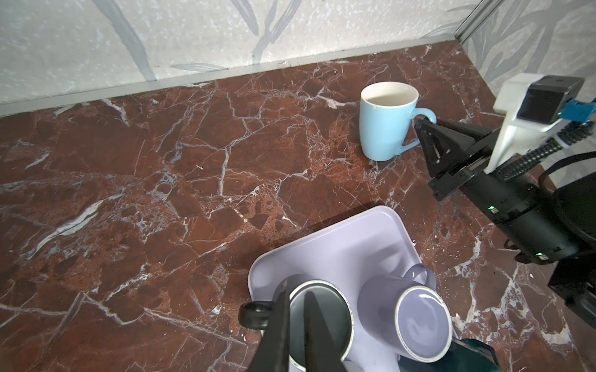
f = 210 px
Query: how far forward along the gripper's pointing direction is the light blue mug relative to the finger tips
[A] 38 millimetres
[B] 153 millimetres
[C] 305 millimetres
[D] 76 millimetres
Result: C
Query: You're trying to reach the light blue mug. Move left or right?
[A] right
[B] left
Result: A
